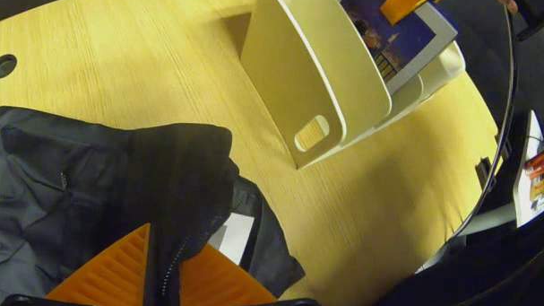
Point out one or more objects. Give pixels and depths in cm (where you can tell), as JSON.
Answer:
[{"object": "white bookshelf", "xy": [314, 68], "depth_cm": 29.4}, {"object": "schoolbag", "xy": [49, 194], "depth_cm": 24.2}, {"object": "blue-covered book", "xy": [403, 37]}]

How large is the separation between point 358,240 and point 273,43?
338mm

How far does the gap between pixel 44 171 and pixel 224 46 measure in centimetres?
35.1

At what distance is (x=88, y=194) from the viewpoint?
0.870ft

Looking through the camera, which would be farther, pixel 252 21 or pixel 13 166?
pixel 252 21

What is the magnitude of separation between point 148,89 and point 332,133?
264 millimetres

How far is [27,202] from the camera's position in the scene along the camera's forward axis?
0.734 feet

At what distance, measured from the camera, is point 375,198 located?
0.446 m

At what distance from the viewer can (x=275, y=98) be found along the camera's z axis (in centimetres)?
39.6

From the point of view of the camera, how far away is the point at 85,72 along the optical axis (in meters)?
0.348

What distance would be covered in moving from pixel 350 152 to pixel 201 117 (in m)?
0.244

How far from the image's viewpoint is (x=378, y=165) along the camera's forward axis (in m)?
0.466

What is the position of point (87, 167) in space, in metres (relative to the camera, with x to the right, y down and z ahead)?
(-0.203, 0.023, 0.272)

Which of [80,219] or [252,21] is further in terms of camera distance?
[252,21]

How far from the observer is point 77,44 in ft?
1.169

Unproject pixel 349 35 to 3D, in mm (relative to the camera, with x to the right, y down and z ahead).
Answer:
(109, -156, 328)

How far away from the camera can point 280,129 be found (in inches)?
16.53

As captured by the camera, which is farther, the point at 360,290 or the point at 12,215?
the point at 360,290
